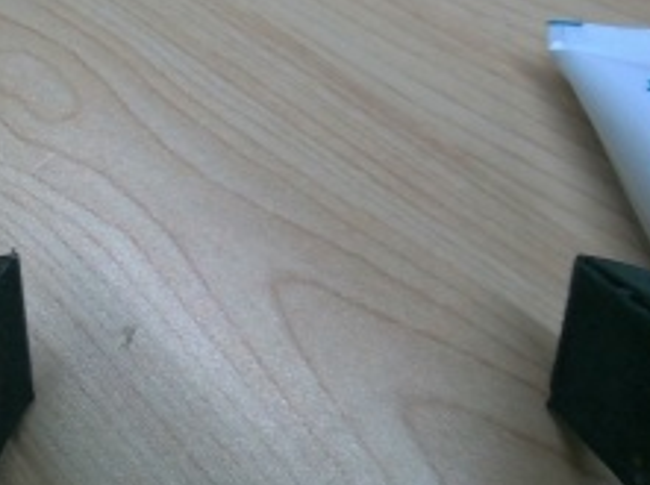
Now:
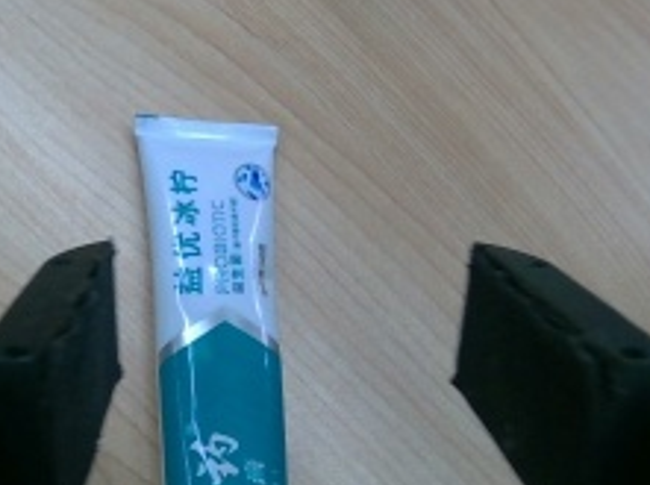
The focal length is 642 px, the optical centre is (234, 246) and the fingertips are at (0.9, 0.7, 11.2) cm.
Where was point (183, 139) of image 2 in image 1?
[635, 48]
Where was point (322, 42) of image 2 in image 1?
out of view
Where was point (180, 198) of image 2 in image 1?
out of view
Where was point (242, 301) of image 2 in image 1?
out of view
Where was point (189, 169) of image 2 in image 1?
out of view
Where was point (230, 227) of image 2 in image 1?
out of view
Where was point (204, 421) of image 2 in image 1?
out of view
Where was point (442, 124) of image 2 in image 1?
out of view
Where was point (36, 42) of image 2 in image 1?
out of view
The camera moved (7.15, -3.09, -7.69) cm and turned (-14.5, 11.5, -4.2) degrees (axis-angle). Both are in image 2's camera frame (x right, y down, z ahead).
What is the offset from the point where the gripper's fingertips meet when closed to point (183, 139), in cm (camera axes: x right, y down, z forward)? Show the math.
Same point in image 1: (635, 48)
Lens distortion: small
With the camera's turn undone = (635, 48) rotated by (14.5, -11.5, 4.2) degrees = (524, -90)
Parallax in x = 524 - 183 = 341 px
Pixels from centre = 524 - 234 = 290 px
Depth = (focal length · move right - pixels from centre · move ahead) / parallax = (642 · 7.15 - 290 · (-7.69)) / 341 = (4590.3 - (-2230.1)) / 341 = 6820.4 / 341 = 20.0 cm
Right of the camera = (x - centre x) · depth / focal length = (183 - 234) · 20.0 / 642 = -1.6 cm
Down from the camera = (y - centre y) · depth / focal length = (139 - 246) · 20.0 / 642 = -3.3 cm
From the fingertips = (right, down, depth) - fingertips = (-1.6, -3.3, 20.0) - (0.9, 0.7, 11.2) = (-2.5, -4.0, 8.8) cm
If I closed now, would that point be between the fingertips? no
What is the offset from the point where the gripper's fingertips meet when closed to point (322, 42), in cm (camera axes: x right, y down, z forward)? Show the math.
Same point in image 1: out of view, so can't triangulate
Depth ≈ 22.9 cm
Right of the camera = (x - centre x) · depth / focal length = (322 - 234) · 22.9 / 642 = 3.1 cm
Down from the camera = (y - centre y) · depth / focal length = (42 - 246) · 22.9 / 642 = -7.3 cm
From the fingertips = (right, down, depth) - fingertips = (3.1, -7.3, 22.9) - (0.9, 0.7, 11.2) = (2.2, -8.0, 11.7) cm
If I closed now, would that point be between the fingertips? no
